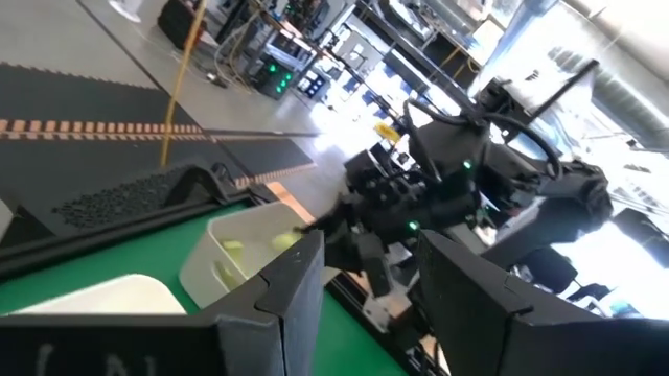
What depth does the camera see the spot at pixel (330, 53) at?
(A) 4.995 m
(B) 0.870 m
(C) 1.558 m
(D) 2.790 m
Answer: (A) 4.995 m
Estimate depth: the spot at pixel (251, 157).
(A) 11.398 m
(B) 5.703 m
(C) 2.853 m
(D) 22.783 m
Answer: (C) 2.853 m
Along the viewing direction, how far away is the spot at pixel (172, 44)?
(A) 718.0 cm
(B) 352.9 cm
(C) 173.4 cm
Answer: (B) 352.9 cm
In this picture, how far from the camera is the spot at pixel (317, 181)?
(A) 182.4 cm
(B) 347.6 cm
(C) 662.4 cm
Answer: (B) 347.6 cm
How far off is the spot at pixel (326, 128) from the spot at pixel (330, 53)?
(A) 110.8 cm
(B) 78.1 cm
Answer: (A) 110.8 cm
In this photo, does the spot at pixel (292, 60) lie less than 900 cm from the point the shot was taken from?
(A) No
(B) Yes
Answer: (B) Yes
